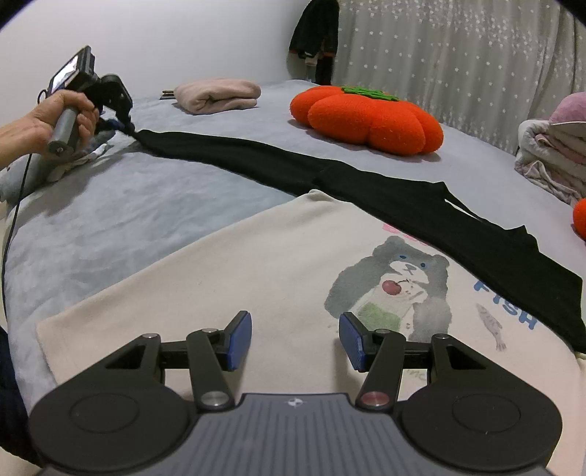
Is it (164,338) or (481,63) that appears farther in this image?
(481,63)

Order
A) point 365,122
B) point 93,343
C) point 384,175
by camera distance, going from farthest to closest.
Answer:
point 365,122
point 384,175
point 93,343

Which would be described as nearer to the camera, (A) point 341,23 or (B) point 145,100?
(B) point 145,100

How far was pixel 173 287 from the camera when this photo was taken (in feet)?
0.614

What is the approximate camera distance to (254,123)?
586mm

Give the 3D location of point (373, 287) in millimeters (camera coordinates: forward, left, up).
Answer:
(209, -63, -27)

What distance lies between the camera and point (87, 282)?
17.9 centimetres

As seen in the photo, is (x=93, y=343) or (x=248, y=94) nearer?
(x=93, y=343)

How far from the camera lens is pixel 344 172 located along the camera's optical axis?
371 mm

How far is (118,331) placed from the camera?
0.151m

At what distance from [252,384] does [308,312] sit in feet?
0.212

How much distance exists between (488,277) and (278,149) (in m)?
0.347

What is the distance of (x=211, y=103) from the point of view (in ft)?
2.227

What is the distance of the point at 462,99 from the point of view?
1693 mm

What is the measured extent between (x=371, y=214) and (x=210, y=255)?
18.4 cm

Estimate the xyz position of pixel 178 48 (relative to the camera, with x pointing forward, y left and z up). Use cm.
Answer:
(136.5, 79.6, 142.3)

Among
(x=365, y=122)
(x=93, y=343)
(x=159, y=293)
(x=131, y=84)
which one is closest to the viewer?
(x=93, y=343)

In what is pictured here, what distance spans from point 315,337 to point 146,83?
1930 millimetres

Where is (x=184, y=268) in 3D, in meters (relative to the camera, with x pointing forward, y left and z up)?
(0.202, 0.086, -0.011)

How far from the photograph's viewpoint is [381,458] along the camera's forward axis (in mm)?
38

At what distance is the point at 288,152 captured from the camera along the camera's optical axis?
411 millimetres

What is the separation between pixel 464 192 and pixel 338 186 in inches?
10.65

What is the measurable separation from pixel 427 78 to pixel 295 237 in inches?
95.41
